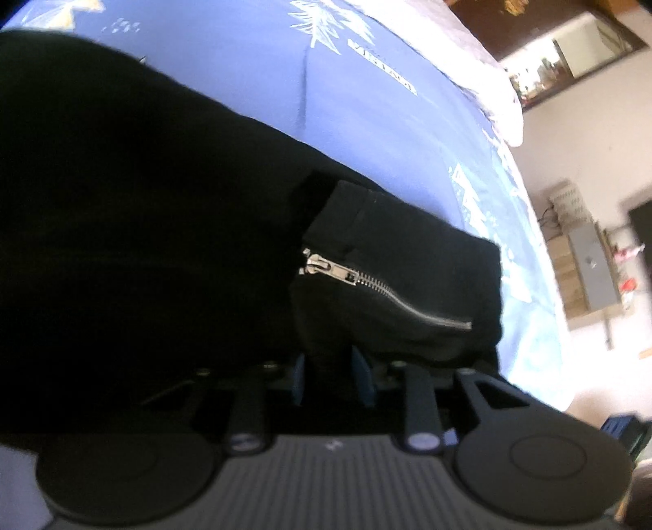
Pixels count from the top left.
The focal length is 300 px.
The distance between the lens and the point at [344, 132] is two hundred seventy millimetres.
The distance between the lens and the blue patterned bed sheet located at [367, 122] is three hundred five millimetres.
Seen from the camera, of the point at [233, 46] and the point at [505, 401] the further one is the point at [233, 46].
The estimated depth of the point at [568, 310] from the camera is one thousand sixty-three millimetres.
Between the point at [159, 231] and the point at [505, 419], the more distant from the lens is the point at [159, 231].
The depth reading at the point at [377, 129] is three hundred fifteen millimetres.
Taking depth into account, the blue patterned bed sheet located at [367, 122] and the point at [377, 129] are sixteen millimetres apart.
